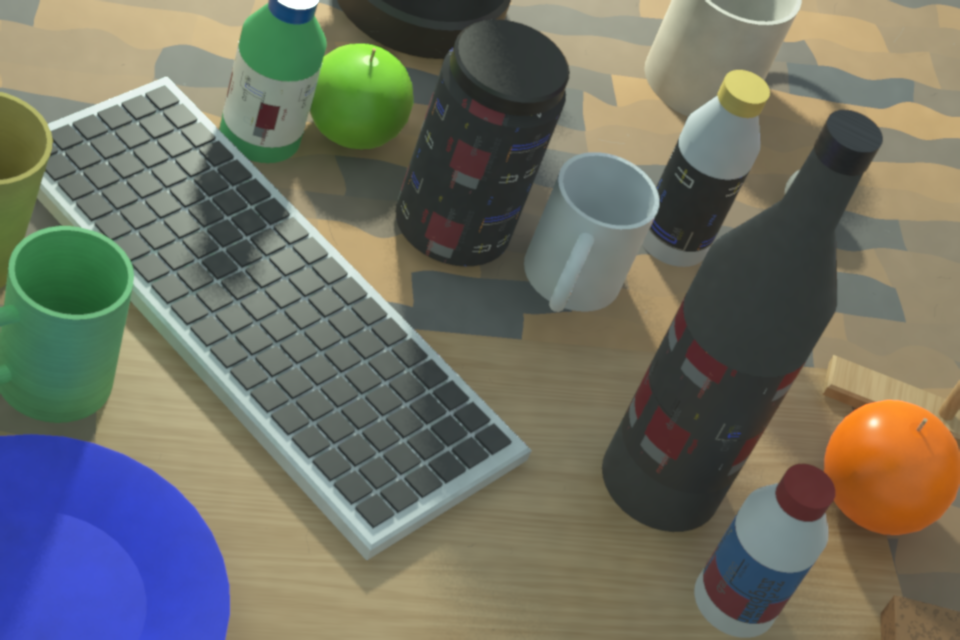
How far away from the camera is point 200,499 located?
112.4 cm

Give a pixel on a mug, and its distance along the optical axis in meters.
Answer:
(583,245), 1.233 meters

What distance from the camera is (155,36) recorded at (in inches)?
53.50

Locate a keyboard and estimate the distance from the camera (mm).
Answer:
[276, 318], 1202 mm

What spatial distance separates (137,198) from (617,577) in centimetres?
37.4

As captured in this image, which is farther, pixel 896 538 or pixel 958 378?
pixel 958 378

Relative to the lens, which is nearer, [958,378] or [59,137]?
[59,137]

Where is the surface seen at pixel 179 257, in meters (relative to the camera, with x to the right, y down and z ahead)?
(-0.182, -0.038, 1.213)

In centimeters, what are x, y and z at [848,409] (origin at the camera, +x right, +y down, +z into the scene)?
(23.9, 5.8, 130.0)

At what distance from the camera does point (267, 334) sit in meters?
1.196

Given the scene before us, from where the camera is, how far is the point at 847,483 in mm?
1200

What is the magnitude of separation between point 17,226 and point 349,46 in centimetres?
27.8

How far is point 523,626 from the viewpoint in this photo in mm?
1125

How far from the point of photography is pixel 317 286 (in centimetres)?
122.7

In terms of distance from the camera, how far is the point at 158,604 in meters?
1.066

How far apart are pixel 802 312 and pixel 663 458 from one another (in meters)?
0.142

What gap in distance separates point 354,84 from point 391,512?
307 millimetres

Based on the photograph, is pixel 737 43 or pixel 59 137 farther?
pixel 737 43

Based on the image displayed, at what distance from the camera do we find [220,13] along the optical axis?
1391 mm
